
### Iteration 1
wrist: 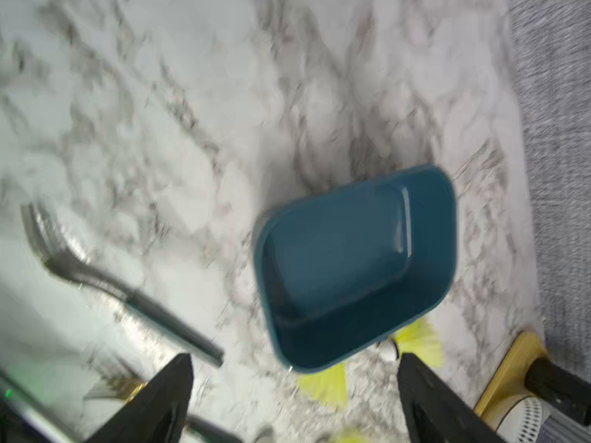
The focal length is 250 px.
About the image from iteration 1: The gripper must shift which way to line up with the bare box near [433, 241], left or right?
right

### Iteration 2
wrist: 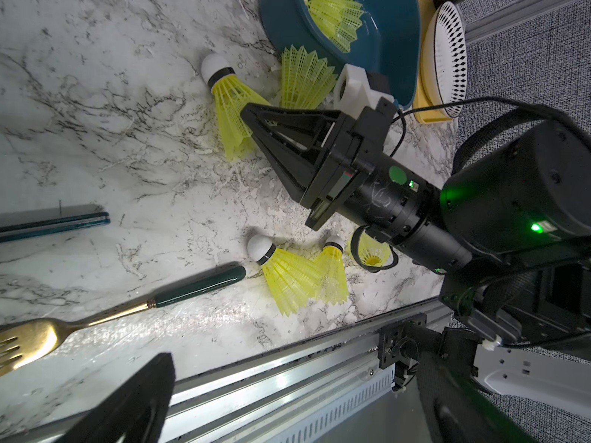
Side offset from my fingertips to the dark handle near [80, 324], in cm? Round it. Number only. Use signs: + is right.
-15
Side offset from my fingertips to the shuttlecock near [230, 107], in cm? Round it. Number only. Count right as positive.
-5

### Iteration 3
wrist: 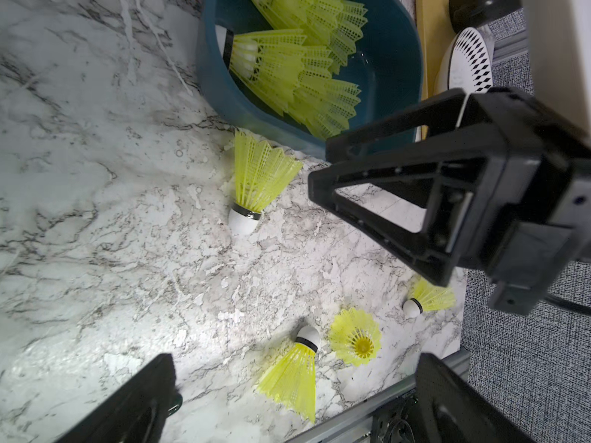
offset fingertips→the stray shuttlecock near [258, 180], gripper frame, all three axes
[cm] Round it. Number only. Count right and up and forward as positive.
-3, +3, +13
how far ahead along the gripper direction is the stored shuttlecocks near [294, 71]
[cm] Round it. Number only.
17

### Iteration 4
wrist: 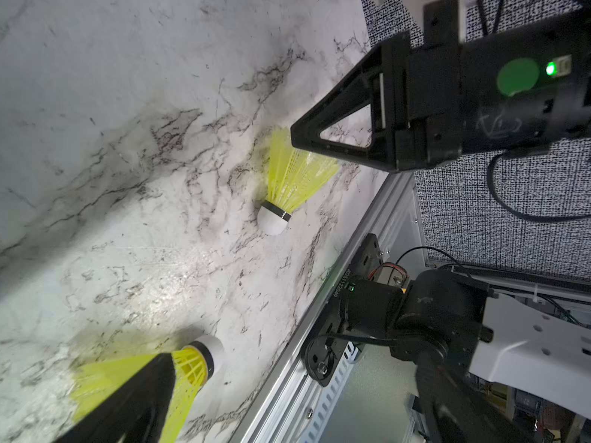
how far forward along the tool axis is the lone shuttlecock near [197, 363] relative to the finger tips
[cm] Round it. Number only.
4
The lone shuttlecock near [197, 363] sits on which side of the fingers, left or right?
left

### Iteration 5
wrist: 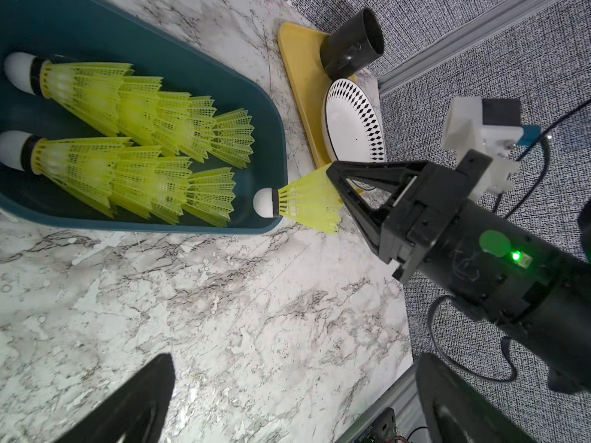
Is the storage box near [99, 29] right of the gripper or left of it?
left

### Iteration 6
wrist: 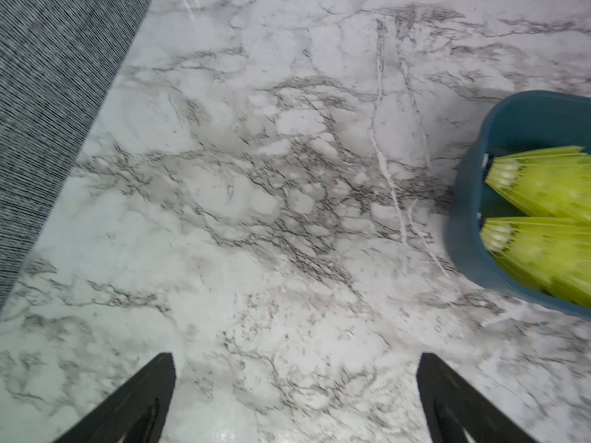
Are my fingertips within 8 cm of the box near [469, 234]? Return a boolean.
False
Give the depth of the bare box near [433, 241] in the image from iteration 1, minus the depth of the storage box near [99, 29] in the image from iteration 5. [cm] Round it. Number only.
12
